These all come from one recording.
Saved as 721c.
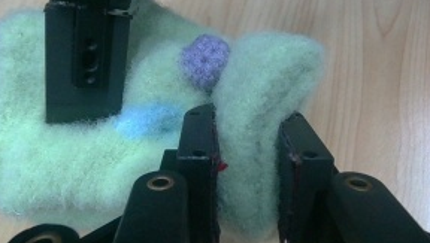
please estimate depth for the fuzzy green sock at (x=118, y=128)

3.8 in.

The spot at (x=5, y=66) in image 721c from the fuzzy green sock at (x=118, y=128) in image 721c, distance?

1.5 in.

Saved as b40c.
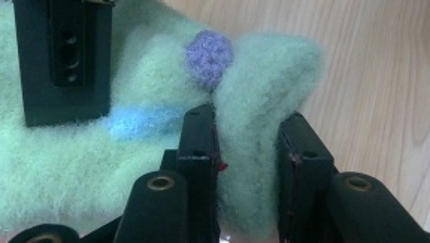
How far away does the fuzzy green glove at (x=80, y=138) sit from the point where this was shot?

3.8 in.

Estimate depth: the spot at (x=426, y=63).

8.5 in.

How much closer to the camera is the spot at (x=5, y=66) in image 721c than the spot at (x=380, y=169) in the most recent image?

4.2 in.

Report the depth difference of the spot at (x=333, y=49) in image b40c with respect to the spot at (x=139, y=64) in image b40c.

5.6 in.

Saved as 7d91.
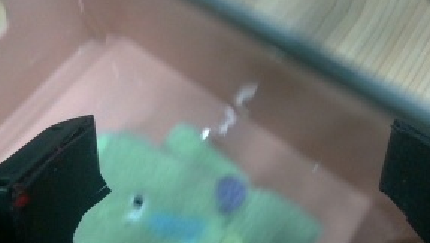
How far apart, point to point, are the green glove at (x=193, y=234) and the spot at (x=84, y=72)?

6.1 in.

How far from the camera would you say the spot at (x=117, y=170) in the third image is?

5.9 in.

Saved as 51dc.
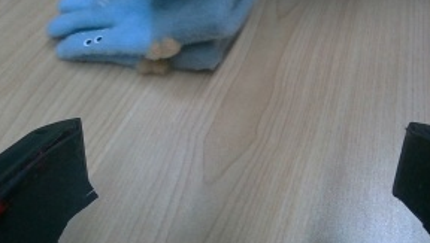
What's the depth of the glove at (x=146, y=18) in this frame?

7.2 in.

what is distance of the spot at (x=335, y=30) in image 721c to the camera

8.6 in.

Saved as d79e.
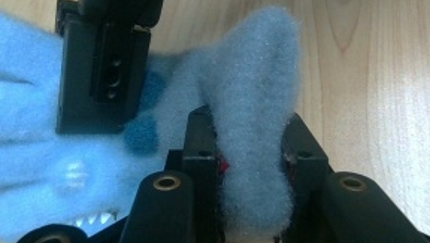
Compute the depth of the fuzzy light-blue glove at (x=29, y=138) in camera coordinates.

4.3 in.

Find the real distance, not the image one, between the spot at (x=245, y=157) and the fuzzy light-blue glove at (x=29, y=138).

3.0 in.

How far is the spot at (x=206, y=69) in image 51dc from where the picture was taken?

7.4 in.

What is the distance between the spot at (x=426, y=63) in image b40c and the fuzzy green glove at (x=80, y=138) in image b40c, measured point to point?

8.7 in.

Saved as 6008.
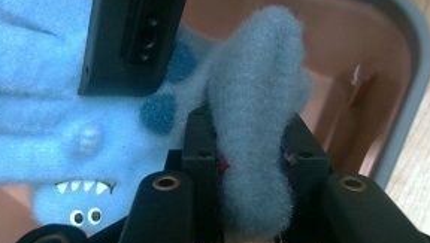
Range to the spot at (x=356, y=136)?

7.6 in.

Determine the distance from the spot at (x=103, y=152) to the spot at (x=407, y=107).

4.1 in.

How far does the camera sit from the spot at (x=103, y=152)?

3.7 in.

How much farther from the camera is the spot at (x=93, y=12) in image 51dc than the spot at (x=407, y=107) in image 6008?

3.3 in.

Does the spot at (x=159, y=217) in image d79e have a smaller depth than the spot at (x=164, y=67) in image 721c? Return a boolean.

True

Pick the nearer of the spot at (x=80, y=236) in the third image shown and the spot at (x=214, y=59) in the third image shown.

The spot at (x=80, y=236) in the third image shown.

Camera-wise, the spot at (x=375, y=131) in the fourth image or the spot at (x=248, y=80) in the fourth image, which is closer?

The spot at (x=375, y=131) in the fourth image.

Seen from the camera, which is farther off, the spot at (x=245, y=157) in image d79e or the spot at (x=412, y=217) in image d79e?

The spot at (x=412, y=217) in image d79e.

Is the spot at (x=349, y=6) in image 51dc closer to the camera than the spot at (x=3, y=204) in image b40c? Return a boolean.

False

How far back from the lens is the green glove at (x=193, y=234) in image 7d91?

5.6 in.

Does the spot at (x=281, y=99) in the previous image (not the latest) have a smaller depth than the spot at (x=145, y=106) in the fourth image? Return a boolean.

True

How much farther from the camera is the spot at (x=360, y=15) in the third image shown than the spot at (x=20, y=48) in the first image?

5.1 in.

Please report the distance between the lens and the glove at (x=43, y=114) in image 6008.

4.0 in.

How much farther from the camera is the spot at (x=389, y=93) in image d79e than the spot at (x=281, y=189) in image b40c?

2.7 in.

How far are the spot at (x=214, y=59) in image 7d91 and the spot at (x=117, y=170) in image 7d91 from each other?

3.0 in.

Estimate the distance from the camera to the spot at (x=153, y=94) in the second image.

3.9 in.

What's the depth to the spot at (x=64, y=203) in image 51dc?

3.0 in.

